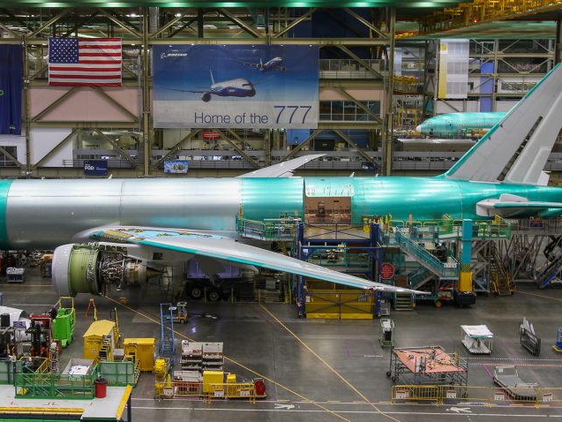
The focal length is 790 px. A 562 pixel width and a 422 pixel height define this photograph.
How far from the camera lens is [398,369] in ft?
88.9

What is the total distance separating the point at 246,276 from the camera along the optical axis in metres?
36.7

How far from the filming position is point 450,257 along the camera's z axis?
121ft

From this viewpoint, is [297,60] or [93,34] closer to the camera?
[297,60]

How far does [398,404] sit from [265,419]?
4.43 m

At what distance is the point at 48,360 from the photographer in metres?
22.0

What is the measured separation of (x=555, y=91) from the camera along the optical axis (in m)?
38.7

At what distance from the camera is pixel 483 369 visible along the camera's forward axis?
28.8 metres

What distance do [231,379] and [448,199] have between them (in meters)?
17.1

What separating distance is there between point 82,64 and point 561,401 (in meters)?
34.7

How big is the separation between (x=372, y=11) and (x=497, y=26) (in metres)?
21.1

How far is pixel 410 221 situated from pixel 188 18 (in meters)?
25.9

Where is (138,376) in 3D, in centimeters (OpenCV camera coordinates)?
(-490, 572, 2712)

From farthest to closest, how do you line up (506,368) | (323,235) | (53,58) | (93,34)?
(93,34)
(53,58)
(323,235)
(506,368)

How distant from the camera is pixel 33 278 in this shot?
40.1m

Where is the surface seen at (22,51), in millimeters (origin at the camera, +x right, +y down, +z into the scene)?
(-16353, -10093, 49188)

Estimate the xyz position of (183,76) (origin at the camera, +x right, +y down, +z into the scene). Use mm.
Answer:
(-6086, -8442, 49438)

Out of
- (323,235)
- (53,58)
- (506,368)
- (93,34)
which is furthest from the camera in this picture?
(93,34)

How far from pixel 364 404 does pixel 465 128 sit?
5321 centimetres

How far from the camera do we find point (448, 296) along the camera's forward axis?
36460mm

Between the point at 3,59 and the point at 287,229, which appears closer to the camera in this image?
the point at 287,229

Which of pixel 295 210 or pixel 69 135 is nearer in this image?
pixel 295 210

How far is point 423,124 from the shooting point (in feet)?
252
